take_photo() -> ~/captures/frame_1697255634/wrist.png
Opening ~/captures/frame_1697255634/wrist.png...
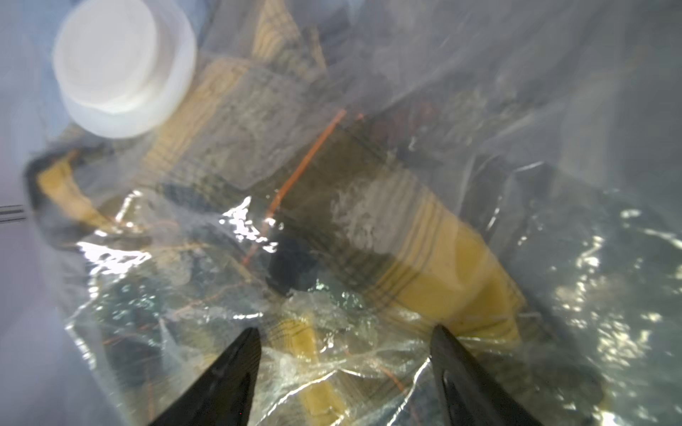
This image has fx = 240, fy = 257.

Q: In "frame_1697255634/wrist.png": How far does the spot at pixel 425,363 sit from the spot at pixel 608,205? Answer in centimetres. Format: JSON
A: {"value_cm": 9.4}
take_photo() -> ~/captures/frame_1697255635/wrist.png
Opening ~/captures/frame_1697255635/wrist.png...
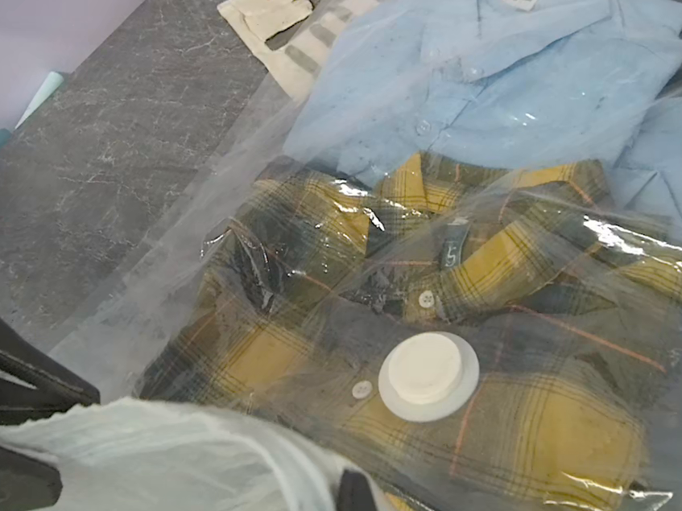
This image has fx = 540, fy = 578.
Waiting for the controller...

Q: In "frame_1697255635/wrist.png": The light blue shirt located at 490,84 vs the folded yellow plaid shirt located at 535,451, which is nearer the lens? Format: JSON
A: {"value": "folded yellow plaid shirt"}
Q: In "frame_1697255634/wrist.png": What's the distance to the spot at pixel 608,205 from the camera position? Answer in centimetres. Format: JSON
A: {"value_cm": 8.8}
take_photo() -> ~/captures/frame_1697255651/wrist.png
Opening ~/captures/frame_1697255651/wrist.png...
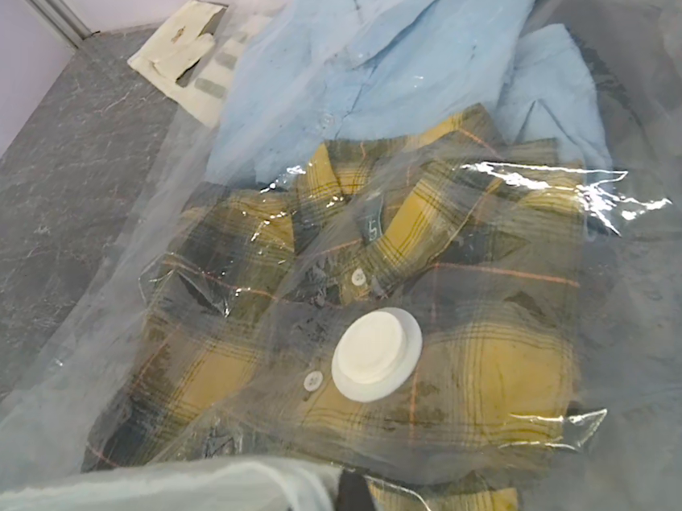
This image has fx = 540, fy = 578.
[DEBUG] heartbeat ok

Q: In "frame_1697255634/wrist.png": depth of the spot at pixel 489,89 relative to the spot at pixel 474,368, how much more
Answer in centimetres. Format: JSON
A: {"value_cm": 2.8}
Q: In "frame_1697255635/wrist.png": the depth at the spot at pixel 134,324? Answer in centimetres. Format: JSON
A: {"value_cm": 47.2}
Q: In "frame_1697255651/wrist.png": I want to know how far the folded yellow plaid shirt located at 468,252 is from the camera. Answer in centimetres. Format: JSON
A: {"value_cm": 32.0}
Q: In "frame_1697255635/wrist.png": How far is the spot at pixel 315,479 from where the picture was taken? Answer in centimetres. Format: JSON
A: {"value_cm": 9.2}
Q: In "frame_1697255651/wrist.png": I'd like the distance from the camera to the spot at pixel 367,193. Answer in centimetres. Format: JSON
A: {"value_cm": 37.1}
